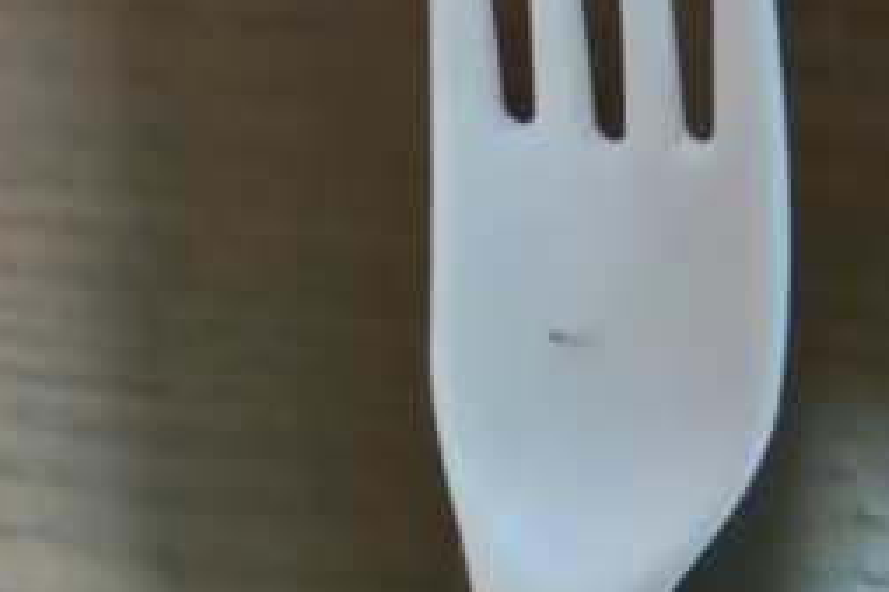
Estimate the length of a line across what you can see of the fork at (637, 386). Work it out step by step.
Real size ≈ 2.5 cm
Edge pixels: (435, 389), (778, 385)
Size in the image = √((778 - 435)² + (389 - 385)²) = 343 px
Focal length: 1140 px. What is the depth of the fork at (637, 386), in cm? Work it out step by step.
Depth = focal length × real size / size in the image = 1140 × 2.5 / 343 = 8.3 cm
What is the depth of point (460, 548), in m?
0.092
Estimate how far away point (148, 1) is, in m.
0.079
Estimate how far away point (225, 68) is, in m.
0.080
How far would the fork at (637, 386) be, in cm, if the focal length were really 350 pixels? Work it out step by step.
Depth = focal length × real size / size in the image = 350 × 2.5 / 343 = 2.6 cm
